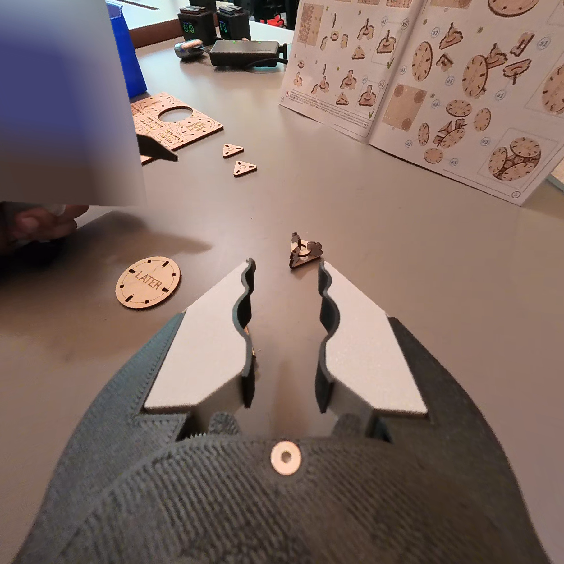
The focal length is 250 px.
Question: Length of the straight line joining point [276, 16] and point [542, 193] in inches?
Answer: The Euclidean distance from point [276, 16] to point [542, 193] measures 119.7 inches.

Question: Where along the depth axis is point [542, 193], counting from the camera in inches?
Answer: In this image, the depth of point [542, 193] is roughly 9.8 inches.

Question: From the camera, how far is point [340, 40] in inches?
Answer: By my estimate, point [340, 40] is 12.1 inches from the camera.

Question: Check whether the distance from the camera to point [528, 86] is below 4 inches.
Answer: Nope.

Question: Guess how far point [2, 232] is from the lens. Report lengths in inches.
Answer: The depth at point [2, 232] is 8.5 inches.

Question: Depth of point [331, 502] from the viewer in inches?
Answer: The depth of point [331, 502] is 1.7 inches.

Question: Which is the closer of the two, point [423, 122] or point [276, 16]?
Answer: Of point [423, 122] and point [276, 16], the shallower in depth is point [423, 122].

